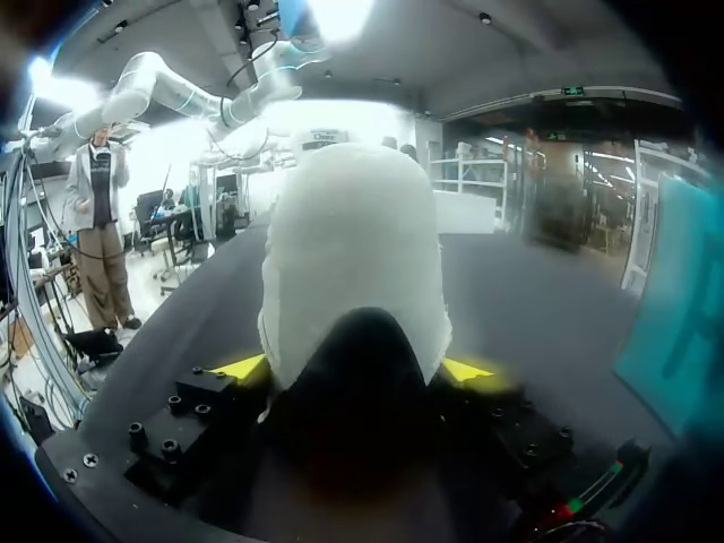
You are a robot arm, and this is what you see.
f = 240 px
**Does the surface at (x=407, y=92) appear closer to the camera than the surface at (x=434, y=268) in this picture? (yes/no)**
No

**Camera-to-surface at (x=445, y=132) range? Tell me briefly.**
I'd say 447 centimeters.

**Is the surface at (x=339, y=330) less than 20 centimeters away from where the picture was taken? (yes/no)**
Yes

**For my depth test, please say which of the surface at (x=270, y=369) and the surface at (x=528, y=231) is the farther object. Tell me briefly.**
the surface at (x=528, y=231)

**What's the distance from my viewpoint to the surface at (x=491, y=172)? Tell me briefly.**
The camera is 312 centimeters from the surface at (x=491, y=172).

